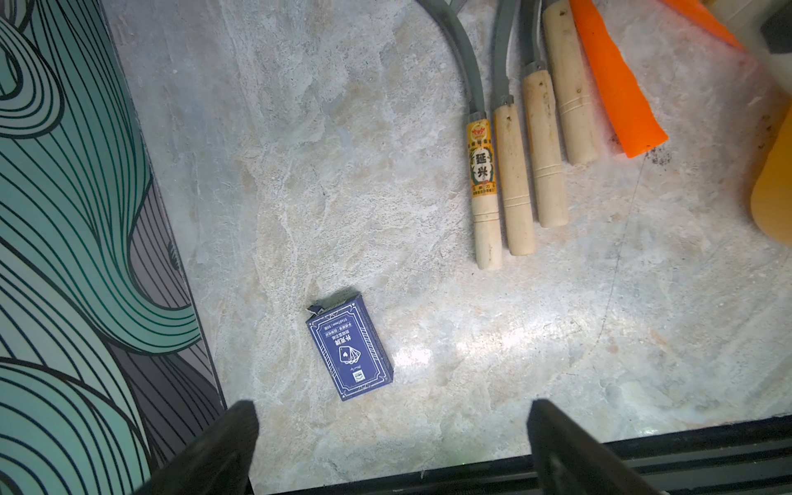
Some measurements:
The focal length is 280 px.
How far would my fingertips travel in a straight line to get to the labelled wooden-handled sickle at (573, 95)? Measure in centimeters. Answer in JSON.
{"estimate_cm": 27.5}
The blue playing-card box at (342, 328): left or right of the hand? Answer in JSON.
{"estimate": "left"}
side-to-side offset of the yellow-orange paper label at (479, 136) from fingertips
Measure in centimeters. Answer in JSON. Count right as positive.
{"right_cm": 8.0}
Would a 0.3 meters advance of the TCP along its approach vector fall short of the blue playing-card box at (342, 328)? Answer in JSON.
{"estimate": false}
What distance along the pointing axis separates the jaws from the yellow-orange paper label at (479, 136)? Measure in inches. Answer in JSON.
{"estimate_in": 8.0}
